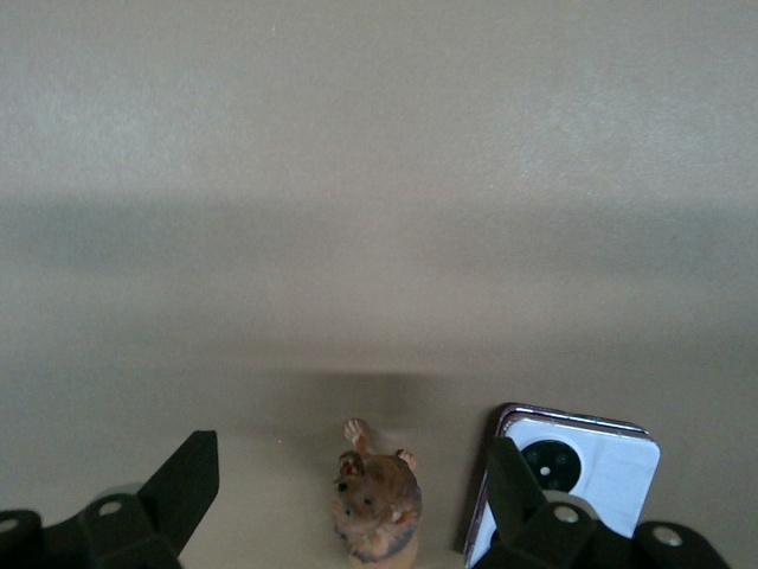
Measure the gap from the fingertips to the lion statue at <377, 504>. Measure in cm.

The lion statue at <377, 504> is 1.6cm away.

